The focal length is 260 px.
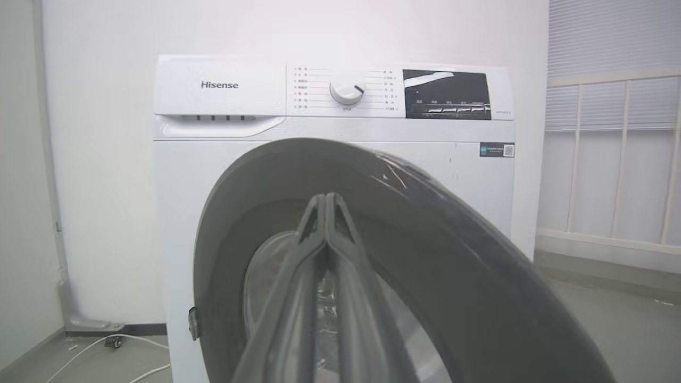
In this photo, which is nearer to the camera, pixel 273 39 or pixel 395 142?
pixel 395 142

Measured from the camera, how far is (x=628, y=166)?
1.42m

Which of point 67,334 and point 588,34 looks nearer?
point 67,334

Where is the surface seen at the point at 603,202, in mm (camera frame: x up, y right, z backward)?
(-111, 1605, -1496)

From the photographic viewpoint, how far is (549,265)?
1632 millimetres

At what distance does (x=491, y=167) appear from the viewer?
0.46 m

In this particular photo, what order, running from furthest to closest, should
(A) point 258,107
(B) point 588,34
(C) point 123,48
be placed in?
(B) point 588,34 → (C) point 123,48 → (A) point 258,107

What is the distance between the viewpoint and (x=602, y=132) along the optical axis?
1482 mm

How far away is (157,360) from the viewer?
0.90 meters

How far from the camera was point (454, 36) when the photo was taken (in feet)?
3.60

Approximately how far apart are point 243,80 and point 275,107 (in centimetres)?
6.9

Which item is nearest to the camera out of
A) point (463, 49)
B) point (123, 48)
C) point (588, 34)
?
point (123, 48)

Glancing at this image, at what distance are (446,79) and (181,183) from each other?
478mm

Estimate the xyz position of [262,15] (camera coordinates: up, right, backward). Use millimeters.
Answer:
(652, -291, -997)

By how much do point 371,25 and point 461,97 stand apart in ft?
2.56

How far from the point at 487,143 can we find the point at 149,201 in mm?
1084

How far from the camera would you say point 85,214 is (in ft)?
3.11

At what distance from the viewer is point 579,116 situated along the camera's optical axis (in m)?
1.55

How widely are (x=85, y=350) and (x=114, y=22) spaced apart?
1.23 meters

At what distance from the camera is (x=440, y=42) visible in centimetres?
109.1

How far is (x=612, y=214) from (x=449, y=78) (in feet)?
5.93

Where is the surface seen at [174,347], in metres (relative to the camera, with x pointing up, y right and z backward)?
(-0.279, -0.277, -0.433)

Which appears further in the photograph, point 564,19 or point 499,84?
point 564,19
